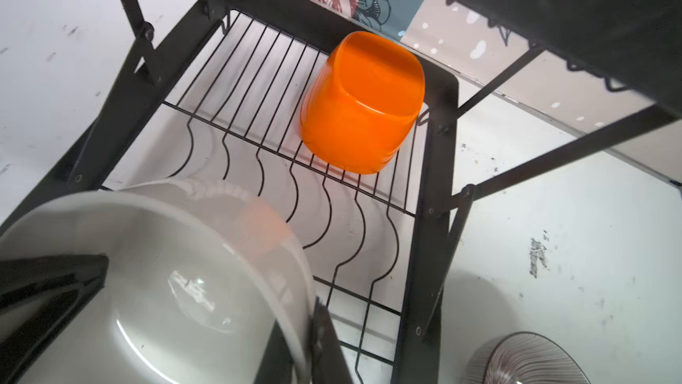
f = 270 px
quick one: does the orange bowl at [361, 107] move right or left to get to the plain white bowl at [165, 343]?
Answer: left
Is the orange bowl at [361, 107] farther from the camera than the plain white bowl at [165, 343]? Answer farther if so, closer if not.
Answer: farther
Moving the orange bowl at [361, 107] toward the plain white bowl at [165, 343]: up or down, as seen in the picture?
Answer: down
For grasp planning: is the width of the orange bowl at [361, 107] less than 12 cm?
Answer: yes
